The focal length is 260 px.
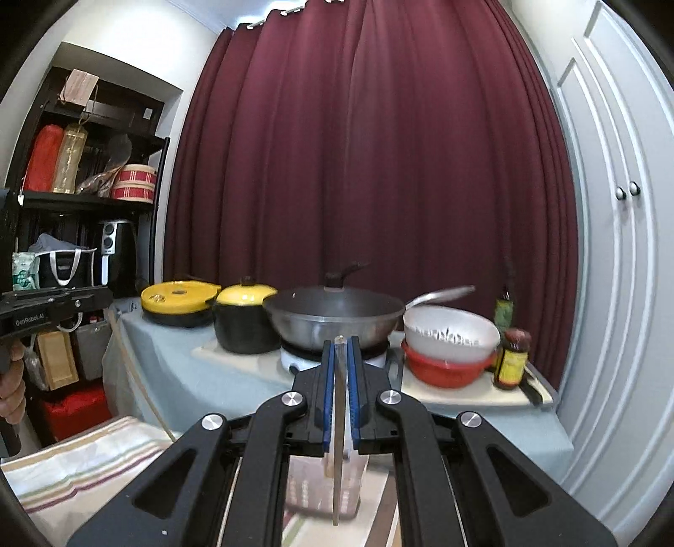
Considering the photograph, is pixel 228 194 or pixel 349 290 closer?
pixel 349 290

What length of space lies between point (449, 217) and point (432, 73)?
2.058 feet

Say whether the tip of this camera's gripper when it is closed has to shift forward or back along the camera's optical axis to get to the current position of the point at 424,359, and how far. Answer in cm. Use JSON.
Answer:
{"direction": "forward", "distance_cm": 34.7}

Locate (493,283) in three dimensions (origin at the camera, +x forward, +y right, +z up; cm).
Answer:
(79.7, 54.3, -0.2)

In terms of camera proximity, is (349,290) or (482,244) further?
(482,244)

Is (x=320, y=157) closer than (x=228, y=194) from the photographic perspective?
Yes

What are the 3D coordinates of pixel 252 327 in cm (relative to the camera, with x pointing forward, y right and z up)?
(64.1, -22.9, -11.7)

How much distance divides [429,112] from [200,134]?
1.12m

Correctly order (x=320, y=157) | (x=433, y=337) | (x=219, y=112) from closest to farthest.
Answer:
(x=433, y=337) < (x=320, y=157) < (x=219, y=112)

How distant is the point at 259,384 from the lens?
0.54 m

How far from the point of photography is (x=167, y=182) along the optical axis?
1034 mm

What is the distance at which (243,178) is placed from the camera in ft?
3.37

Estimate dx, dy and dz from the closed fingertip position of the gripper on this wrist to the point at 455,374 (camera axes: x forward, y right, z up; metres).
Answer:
(0.327, 0.229, -0.146)

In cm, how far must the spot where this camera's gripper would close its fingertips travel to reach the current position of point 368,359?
41.1

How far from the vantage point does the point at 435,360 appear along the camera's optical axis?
1.521ft

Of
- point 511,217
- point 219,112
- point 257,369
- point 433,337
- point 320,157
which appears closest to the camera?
point 433,337

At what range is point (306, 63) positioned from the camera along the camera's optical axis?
2.788 ft

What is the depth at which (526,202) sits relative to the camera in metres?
0.64

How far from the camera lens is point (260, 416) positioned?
0.06 metres

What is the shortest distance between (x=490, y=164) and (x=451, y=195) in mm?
207

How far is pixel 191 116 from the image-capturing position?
101.2 cm

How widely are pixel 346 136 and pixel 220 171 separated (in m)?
0.65

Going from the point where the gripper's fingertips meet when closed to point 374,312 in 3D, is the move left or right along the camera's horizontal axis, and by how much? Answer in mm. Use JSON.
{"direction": "right", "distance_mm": 67}

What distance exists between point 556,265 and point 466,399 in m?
0.49

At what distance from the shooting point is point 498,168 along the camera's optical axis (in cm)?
73.4

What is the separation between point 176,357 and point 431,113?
1179 millimetres

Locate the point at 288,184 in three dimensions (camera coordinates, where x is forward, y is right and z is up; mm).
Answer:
(973, -211, 400)
